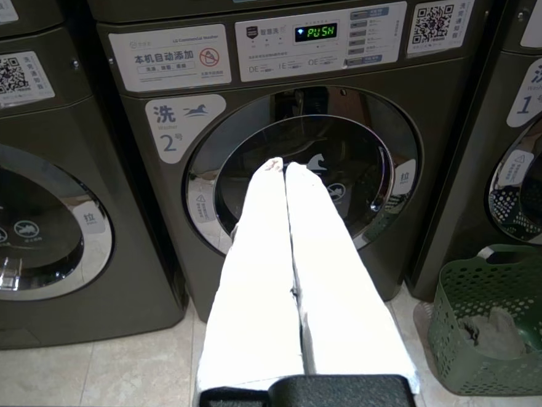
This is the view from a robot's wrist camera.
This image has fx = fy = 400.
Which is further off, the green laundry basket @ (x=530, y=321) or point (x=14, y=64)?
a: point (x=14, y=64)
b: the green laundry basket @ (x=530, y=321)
b
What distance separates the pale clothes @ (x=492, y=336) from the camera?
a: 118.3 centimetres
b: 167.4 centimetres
a
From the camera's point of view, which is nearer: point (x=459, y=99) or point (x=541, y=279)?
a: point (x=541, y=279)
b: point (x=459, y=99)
b
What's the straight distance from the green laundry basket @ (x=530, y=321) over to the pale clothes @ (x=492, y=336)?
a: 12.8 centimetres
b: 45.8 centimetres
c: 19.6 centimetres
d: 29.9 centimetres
c
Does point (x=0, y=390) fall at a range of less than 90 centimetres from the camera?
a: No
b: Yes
a
